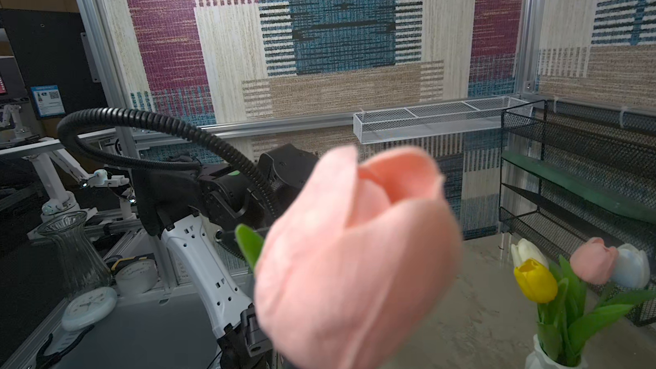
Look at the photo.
1. Would the bloom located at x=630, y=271 survive a crop that discards everything to the right of the gripper?
No.
2. Seen from the wrist camera, should the robot steer its gripper left or right to retreat from the pink tulip located at x=592, y=261?
Left.
3. If you counted objects on each side of the photo's vertical midline, which side's count, right or left, would include the bloom?
Right.
